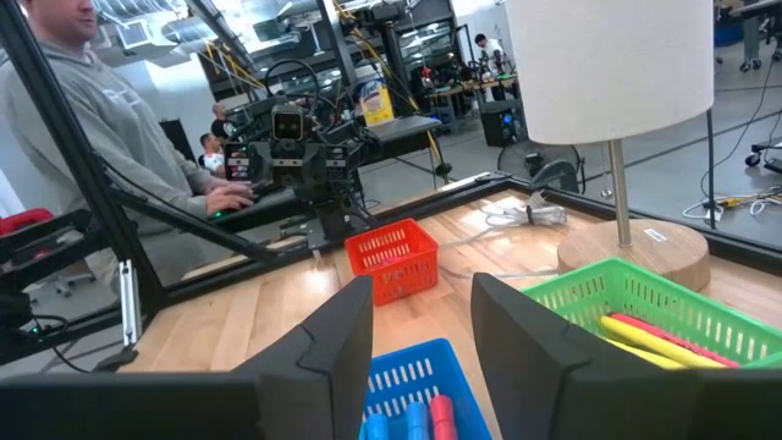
1. Alignment to the yellow marker @ 642,337, two components please: lateral and vertical. Use a full sentence.
In the plane normal to the approach direction, the tool must move to align with the yellow marker @ 642,337 by 7.4 inches to the right and 5.3 inches down.
2. If you want to line up with the red marker @ 441,405, is it a left or a right move? Use a full sentence.
The side of the gripper that the red marker @ 441,405 is on is the right.
3. Determine if the end effector, advanced 3.2 inches along its pointing direction, would still be short of the yellow marker @ 642,337. Yes or no?
Yes.
4. How far does the TCP still need to travel forward to reach the level of the red marker @ 441,405? Use a full sentence.
Counting only the direction the gripper points, the red marker @ 441,405 is ahead of the jaw tips by 5.7 inches.
5. Looking down the gripper's axis, how far ahead of the tips is the blue basket @ 417,373? Use a full sentence.
The fingertips would come level with the blue basket @ 417,373 after a forward move of 6.4 inches.
